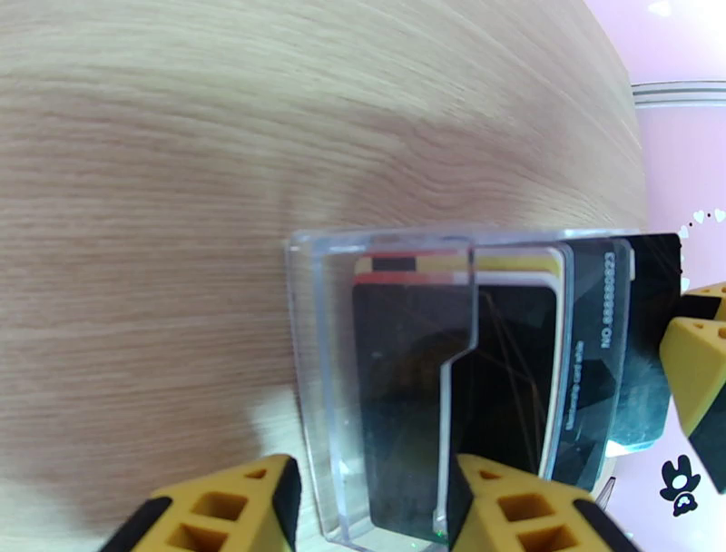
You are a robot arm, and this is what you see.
z offset point column 622, row 497 from the cards at pixel column 408, row 381 (millimeters) = 444
distance camera to the table at pixel column 181, row 182 (millimeters) = 79
point column 122, row 290 observed depth (millimeters) = 72
camera depth of point column 222, row 192 (millimeters) = 86
dist the table at pixel column 181, row 182 to point column 250, row 99 (millimeters) = 28
